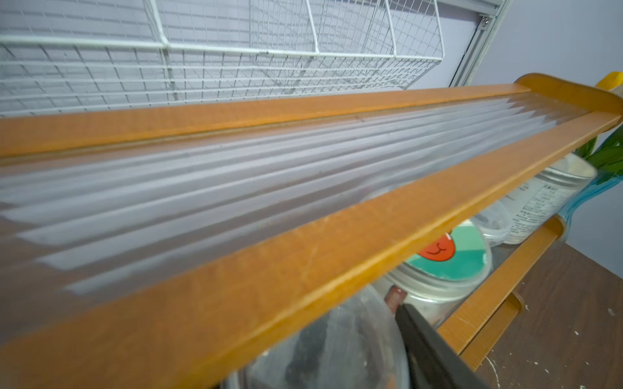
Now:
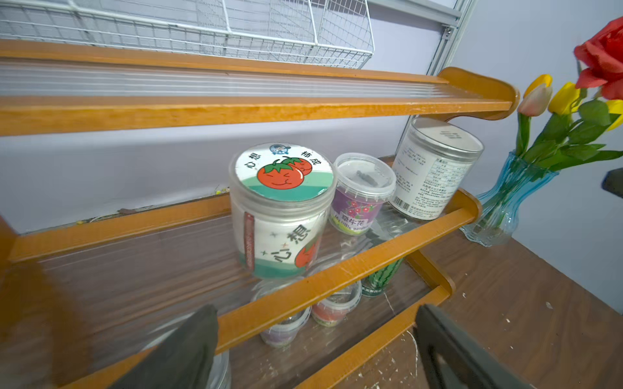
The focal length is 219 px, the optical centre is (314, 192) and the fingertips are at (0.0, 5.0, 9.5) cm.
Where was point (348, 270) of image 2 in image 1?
[468, 321]
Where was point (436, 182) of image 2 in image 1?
[538, 209]
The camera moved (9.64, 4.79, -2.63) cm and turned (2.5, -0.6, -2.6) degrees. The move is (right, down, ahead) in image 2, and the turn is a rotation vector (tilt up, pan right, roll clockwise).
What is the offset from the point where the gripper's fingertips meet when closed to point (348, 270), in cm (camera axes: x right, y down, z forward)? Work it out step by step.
In image 1: (468, 321)
Lens distortion: small
With the camera's turn undone = (468, 321) rotated by (-2.5, 0.6, 2.6) degrees = (469, 343)
Shift in x = 469 − 348 = 121 px
Pixels from centre = 469 − 314 = 155 px
Depth = (focal length × move right − pixels from centre × move ahead) ÷ shift = (219 × 9.64 − 155 × (-2.63)) ÷ 121 = (2111.16 − (-407.65)) ÷ 121 = 2518.81 ÷ 121 = 20.8 cm
Right of the camera ≈ 3.3 cm
Down from the camera ≈ 7.0 cm
From the fingertips = (right, down, depth) − fingertips = (3.3, 7.0, 20.8) − (0.0, 5.0, 9.5) = (3.3, 2.0, 11.3) cm
Is that point where the fingertips would close? no
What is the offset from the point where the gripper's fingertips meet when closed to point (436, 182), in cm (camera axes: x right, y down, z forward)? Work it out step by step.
In image 1: (538, 209)
Lens distortion: small
With the camera's turn undone = (538, 209) rotated by (-2.5, 0.6, 2.6) degrees = (543, 229)
Shift in x = 543 − 436 = 107 px
Pixels from centre = 543 − 314 = 229 px
Depth = (focal length × move right − pixels from centre × move ahead) ÷ shift = (219 × 9.64 − 229 × (-2.63)) ÷ 107 = (2111.16 − (-602.27)) ÷ 107 = 2713.43 ÷ 107 = 25.4 cm
Right of the camera ≈ 14.2 cm
Down from the camera ≈ -1.0 cm
From the fingertips = (right, down, depth) − fingertips = (14.2, -1.0, 25.4) − (0.0, 5.0, 9.5) = (14.2, -6.0, 15.9) cm
Is that point where the fingertips would close? no
